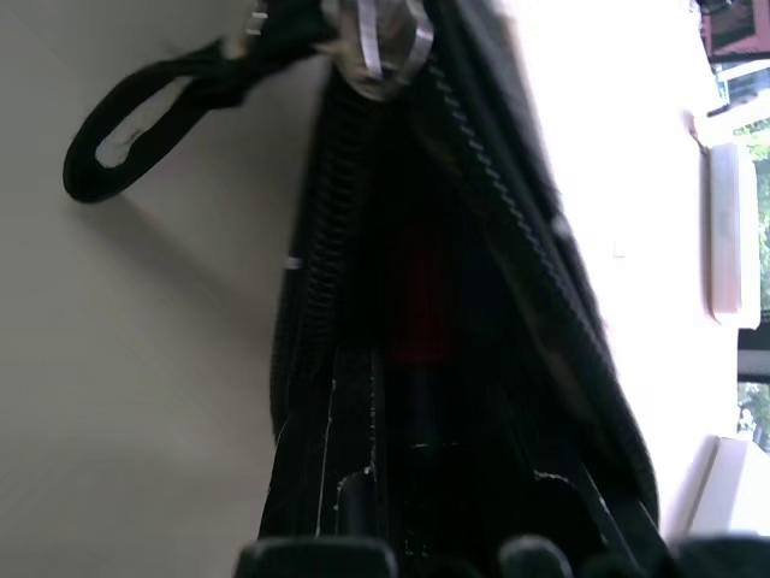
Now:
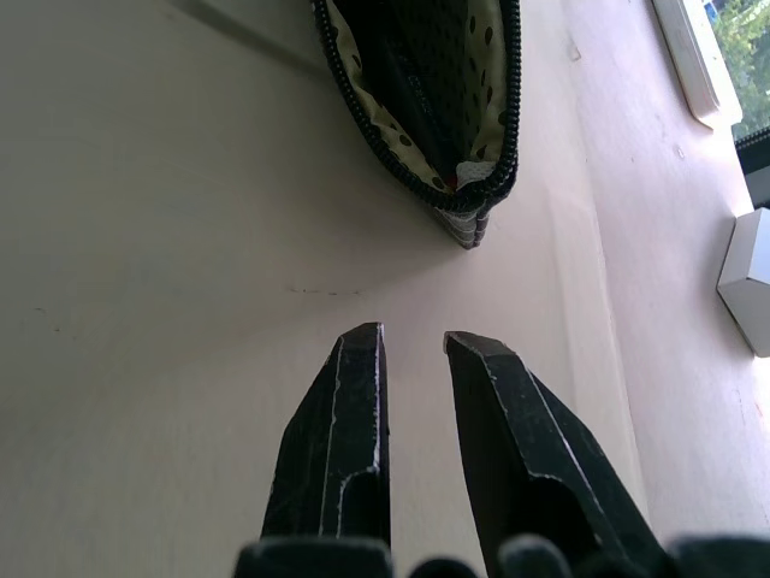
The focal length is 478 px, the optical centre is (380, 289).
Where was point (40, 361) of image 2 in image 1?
out of view
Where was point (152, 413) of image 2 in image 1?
out of view
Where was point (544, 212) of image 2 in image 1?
hidden
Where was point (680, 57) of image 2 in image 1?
[718, 245]
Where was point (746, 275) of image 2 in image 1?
hidden
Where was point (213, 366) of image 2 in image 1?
out of view
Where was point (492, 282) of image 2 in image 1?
out of view
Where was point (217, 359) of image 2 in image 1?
out of view
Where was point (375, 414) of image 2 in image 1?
on the gripper
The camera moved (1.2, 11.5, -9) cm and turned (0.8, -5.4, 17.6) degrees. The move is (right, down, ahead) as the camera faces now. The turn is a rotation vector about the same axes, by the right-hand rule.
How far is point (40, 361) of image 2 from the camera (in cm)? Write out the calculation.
In image 1: out of view, so can't triangulate
Depth ~ 11.2 cm
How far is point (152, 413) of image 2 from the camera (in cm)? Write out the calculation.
In image 1: out of view, so can't triangulate
Depth ~ 12.2 cm
